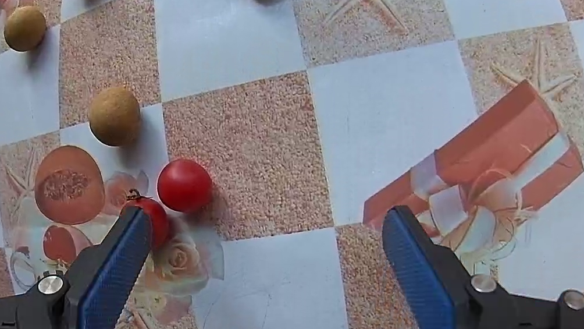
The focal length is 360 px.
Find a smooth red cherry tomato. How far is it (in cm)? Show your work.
Location: (185, 186)
Opposite edges: (156, 185), (212, 185)
Size in the image = 212 - 156 = 56 px
Real size ≈ 2.2 cm
Depth = focal length × real size / size in the image = 360 × 2.2 / 56 = 14.1 cm
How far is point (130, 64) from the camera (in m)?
0.16
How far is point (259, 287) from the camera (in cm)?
13.6
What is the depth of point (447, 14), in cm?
13.4
